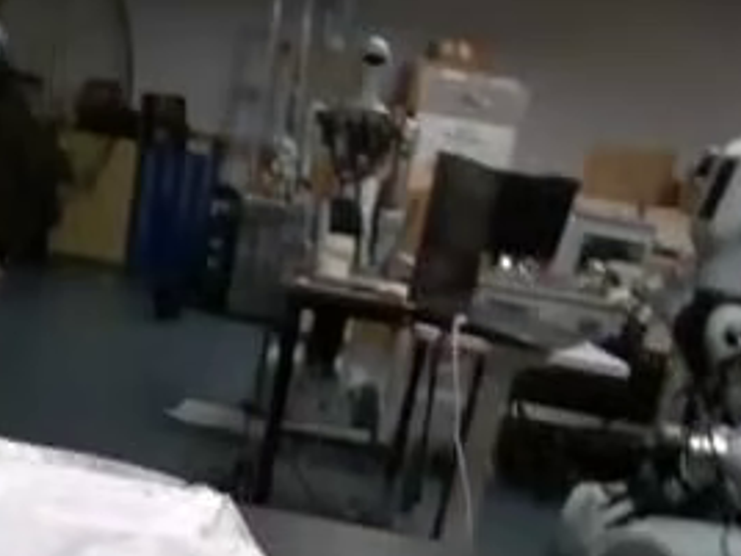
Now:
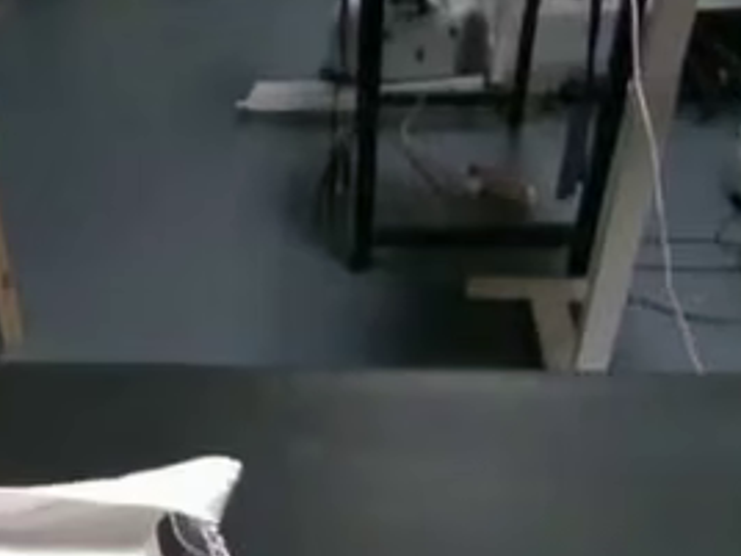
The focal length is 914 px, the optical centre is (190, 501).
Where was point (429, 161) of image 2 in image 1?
[318, 488]
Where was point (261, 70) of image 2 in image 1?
[191, 389]
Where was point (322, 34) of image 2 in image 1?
[246, 375]
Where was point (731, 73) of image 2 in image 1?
[562, 471]
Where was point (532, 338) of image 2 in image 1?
out of view
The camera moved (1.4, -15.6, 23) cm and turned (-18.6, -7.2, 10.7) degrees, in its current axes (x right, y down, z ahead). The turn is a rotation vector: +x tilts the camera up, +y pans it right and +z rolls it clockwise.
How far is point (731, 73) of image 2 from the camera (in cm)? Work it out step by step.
In image 1: (562, 471)
Lens distortion: too large to triangulate
Depth ~ 285.1 cm
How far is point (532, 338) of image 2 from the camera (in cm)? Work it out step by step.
In image 1: out of view, so can't triangulate
Depth ~ 185.6 cm
